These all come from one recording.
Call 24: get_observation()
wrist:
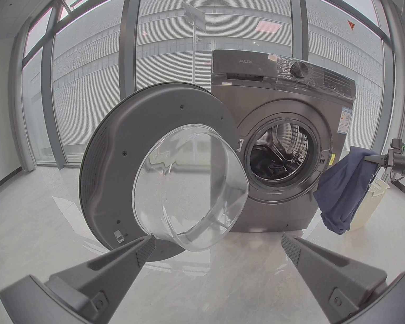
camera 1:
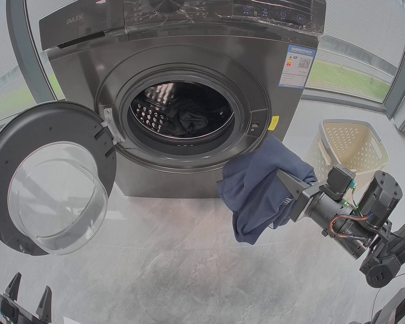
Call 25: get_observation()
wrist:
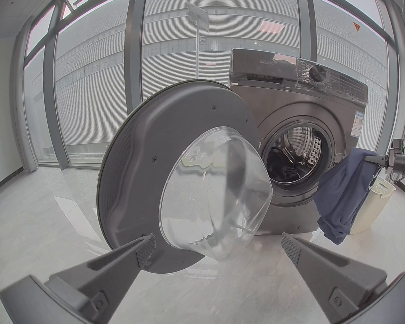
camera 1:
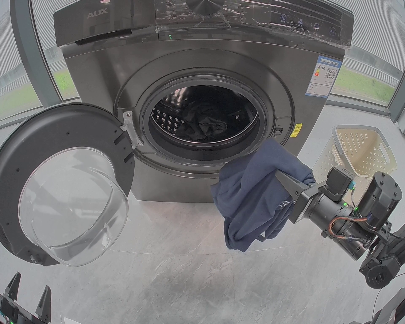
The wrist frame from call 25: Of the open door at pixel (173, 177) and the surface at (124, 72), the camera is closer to the open door at pixel (173, 177).
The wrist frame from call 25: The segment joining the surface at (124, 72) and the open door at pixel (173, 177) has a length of 1236 mm.
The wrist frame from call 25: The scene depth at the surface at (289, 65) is 328 mm.
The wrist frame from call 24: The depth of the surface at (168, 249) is 317 mm.
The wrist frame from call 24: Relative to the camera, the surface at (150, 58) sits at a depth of 1025 mm.
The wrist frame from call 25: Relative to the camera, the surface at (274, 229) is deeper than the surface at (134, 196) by 453 mm.
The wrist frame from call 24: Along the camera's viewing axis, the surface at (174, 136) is 250 mm out.
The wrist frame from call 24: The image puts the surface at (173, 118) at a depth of 238 mm.
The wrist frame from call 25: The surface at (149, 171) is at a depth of 171 mm.
